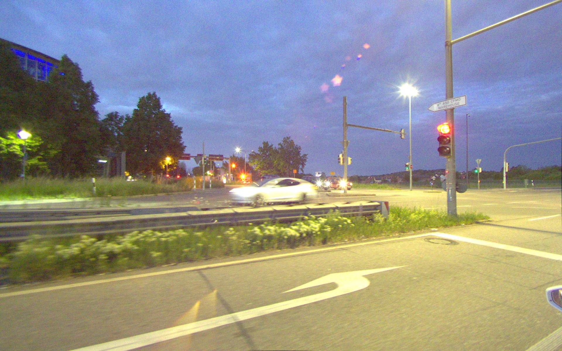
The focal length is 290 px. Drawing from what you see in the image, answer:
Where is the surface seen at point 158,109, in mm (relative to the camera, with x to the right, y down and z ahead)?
(-18015, -9547, 41781)

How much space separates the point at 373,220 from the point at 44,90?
104 feet

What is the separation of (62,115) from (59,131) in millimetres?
1475

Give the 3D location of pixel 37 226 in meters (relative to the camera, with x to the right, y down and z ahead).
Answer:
(-3.77, 0.72, 4.42)

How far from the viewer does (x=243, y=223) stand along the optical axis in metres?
6.24

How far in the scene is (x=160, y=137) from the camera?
128 ft

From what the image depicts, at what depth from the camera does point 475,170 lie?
39.4m

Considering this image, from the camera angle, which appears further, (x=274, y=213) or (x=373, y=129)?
(x=373, y=129)

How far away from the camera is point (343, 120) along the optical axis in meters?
24.5

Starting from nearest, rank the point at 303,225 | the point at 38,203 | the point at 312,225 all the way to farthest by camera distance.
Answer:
the point at 312,225
the point at 303,225
the point at 38,203

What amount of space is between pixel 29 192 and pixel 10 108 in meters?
10.8

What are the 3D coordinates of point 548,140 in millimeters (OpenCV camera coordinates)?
(31760, -4276, 34458)

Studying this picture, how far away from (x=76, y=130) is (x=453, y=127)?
96.9 ft

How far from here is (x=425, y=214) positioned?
9.57 m

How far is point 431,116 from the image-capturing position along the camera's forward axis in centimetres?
1097

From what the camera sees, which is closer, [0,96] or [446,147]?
[446,147]

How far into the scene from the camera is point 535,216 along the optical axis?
11.5 m

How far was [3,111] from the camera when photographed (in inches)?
821

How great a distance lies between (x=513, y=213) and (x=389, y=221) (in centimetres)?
830

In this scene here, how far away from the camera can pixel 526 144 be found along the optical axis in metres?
36.0

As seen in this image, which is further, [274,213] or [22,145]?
[22,145]

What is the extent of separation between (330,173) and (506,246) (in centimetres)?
5239

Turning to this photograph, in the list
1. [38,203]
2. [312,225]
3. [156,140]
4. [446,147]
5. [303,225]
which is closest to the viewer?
[312,225]
